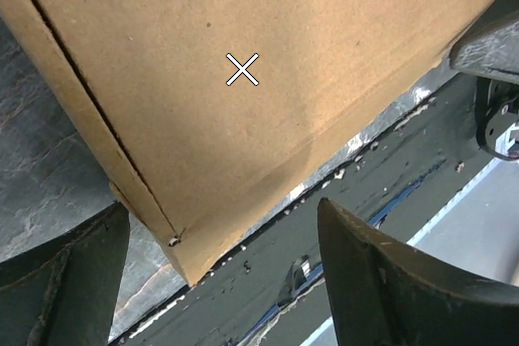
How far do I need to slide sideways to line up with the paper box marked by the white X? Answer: right: 0.6 centimetres
